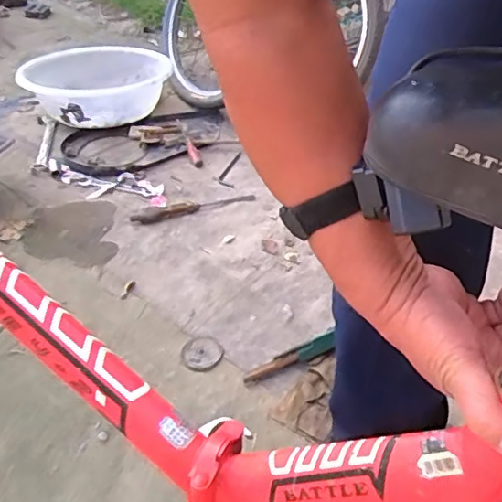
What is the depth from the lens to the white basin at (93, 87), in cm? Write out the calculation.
Edges: (14, 78), (169, 78)
Real size across the view ≈ 37.8 cm
Size in pixels = 169 - 14 = 155 px
Focal length ≈ 560 px
Depth = focal length · real size / size in pixels = 560 · 37.8 / 155 = 136.6 cm
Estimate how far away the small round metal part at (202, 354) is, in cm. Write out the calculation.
Edges: (180, 354), (224, 354)
Real size across the view ≈ 6.4 cm
Size in pixels = 224 - 180 = 44 px
Depth = focal length · real size / size in pixels = 560 · 6.4 / 44 = 81.5 cm
